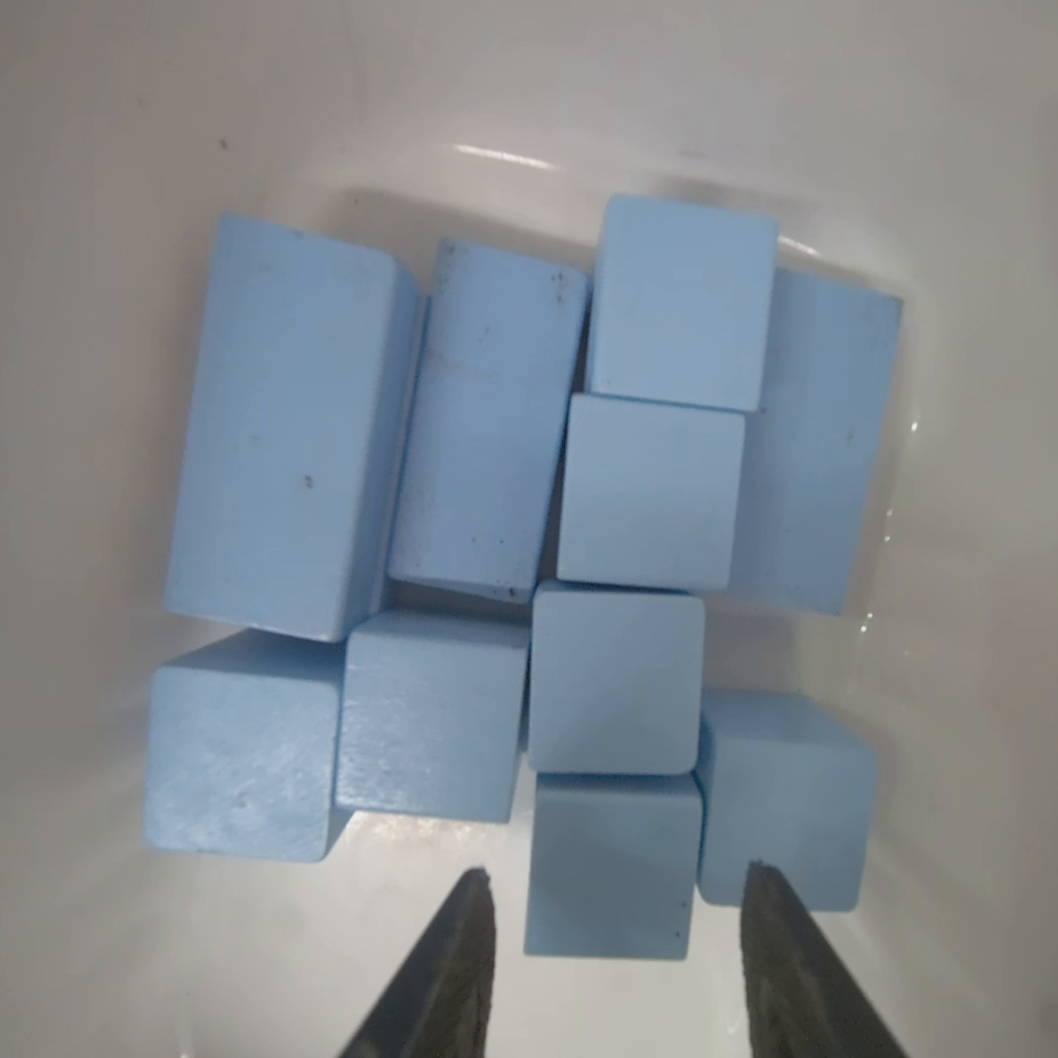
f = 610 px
(1) The white tub at (x=56, y=111) stays where it is. Does the blue cube at (x=606, y=865) need to move up or down in the image to get there? Answer in JSON.
Solution: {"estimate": "up"}
(2) Does the blue cube at (x=606, y=865) come in narrower than 0.5 inches? Answer in JSON.
Solution: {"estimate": false}
(3) Compared with the blue cube at (x=606, y=865), is the white tub at (x=56, y=111) further right or left in the photo? Answer in JSON.
Solution: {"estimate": "left"}
